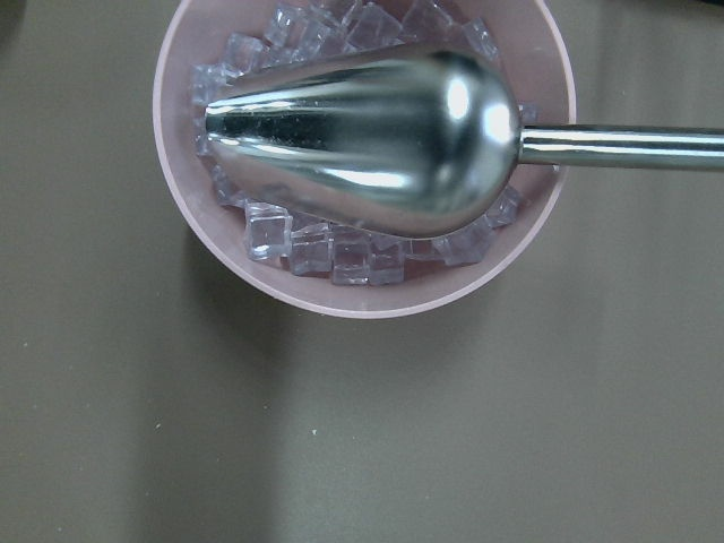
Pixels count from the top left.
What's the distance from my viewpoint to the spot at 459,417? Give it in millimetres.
343 mm

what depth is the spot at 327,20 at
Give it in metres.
0.290 m

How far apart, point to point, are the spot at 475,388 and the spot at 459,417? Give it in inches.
0.9 in

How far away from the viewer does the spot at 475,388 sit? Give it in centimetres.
34.4 cm

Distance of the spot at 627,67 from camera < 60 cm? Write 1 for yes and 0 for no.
1

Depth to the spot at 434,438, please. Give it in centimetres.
34.1 cm

